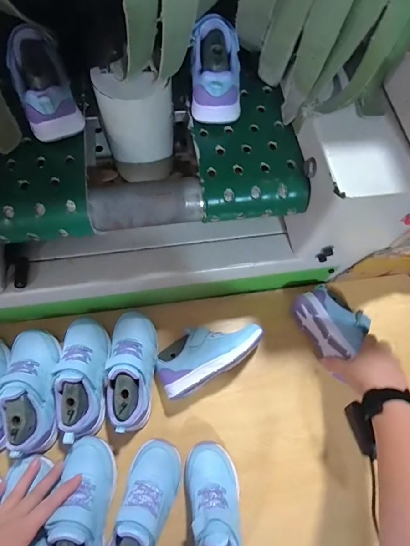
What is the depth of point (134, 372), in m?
0.50
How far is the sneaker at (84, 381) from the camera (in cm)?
51.9
